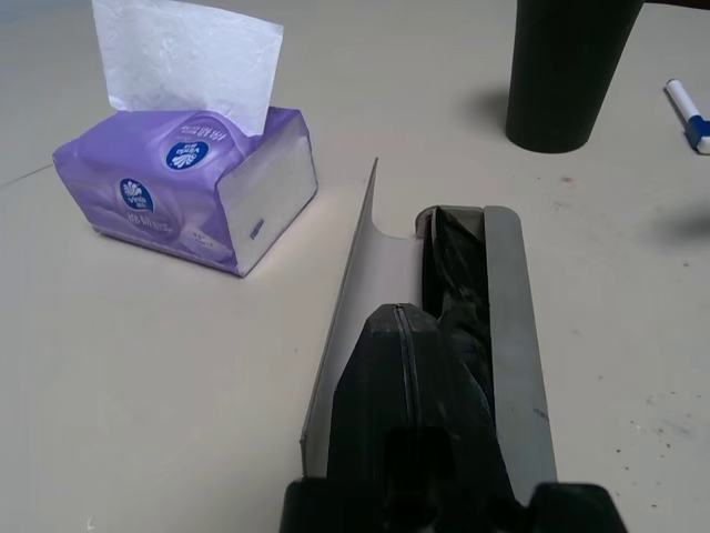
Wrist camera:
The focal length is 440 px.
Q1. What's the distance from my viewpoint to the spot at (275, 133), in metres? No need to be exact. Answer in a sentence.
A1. The spot at (275, 133) has a depth from the camera of 0.25 metres.

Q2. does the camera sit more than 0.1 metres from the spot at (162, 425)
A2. Yes.

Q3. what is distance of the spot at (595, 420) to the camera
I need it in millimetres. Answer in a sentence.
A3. The depth of the spot at (595, 420) is 169 millimetres.

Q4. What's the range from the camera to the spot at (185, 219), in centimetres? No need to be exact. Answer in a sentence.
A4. The depth of the spot at (185, 219) is 23 centimetres.

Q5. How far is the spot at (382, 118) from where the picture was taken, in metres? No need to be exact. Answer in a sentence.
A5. Measured from the camera, the spot at (382, 118) is 0.37 metres away.

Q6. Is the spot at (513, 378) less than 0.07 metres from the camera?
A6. No.

